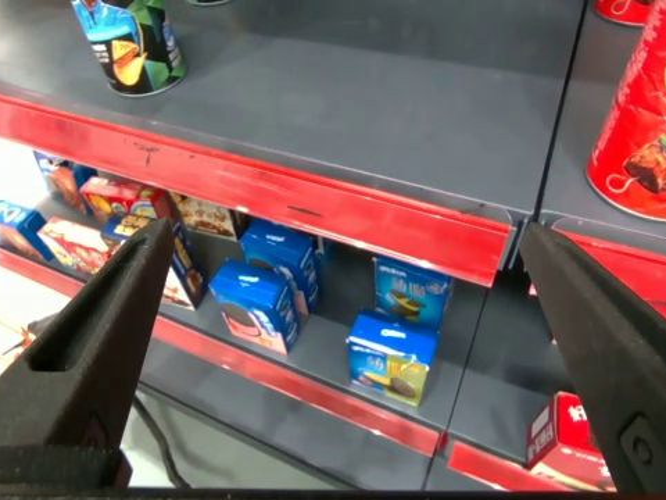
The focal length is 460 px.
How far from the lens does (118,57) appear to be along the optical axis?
34.0cm

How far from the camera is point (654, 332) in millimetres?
87

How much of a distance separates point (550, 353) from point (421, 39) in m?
0.468

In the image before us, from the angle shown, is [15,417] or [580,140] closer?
[15,417]

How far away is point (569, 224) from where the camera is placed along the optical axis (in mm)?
251

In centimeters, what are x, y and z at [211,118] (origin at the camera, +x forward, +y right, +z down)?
(33.9, -9.2, -9.9)

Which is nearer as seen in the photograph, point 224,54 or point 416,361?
point 224,54

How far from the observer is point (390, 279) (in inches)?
23.66

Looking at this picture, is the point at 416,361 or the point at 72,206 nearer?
the point at 416,361

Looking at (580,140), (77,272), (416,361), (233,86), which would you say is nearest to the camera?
(580,140)

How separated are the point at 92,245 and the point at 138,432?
2.037ft

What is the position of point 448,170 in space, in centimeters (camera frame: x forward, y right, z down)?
(28.2, 7.1, -4.9)

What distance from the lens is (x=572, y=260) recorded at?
0.107 m

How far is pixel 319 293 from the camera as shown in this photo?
0.718 m

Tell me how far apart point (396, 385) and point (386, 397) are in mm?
42

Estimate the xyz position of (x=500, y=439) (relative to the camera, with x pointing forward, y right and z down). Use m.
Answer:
(0.571, 0.208, 0.237)

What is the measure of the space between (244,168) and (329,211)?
0.067m

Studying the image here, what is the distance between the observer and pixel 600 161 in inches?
9.94

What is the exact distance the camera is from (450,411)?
1.962 ft

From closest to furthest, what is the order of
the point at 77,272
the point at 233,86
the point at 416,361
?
1. the point at 233,86
2. the point at 416,361
3. the point at 77,272

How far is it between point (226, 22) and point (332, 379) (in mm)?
457

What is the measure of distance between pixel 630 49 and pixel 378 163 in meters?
0.221

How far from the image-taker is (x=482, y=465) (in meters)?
0.580
